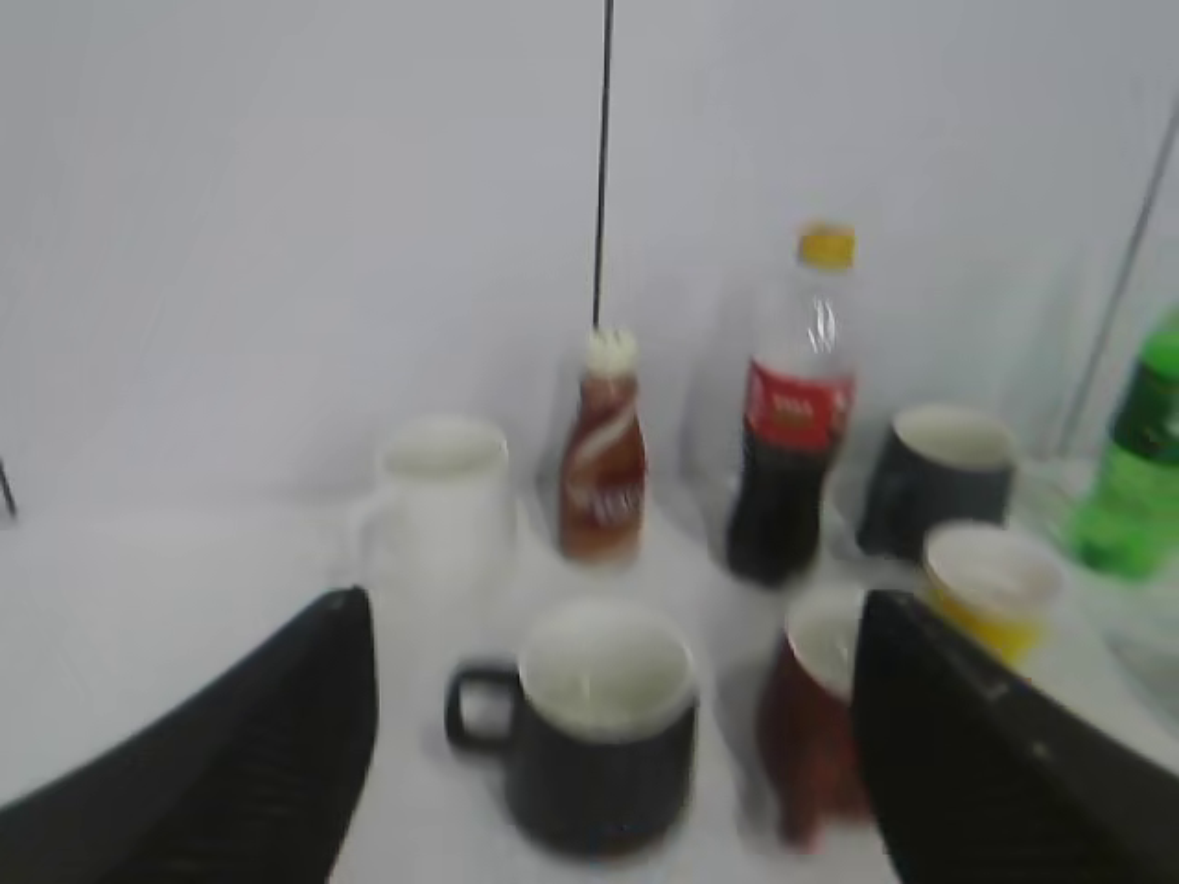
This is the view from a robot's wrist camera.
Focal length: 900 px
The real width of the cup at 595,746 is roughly 10 centimetres.
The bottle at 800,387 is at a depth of 51 centimetres.
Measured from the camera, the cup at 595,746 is 37 centimetres away.
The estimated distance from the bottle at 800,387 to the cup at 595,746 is 24 centimetres.
